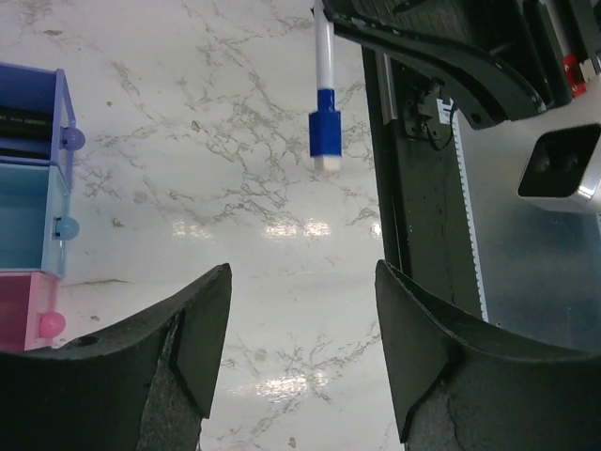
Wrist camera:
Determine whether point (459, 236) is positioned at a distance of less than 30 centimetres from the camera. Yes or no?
No
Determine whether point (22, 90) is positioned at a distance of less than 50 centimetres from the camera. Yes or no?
Yes
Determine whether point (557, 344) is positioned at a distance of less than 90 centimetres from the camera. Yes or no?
Yes
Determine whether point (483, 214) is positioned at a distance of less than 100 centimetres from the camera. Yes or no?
Yes
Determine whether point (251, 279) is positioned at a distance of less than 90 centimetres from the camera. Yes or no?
Yes
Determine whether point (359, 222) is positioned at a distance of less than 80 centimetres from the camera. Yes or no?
Yes
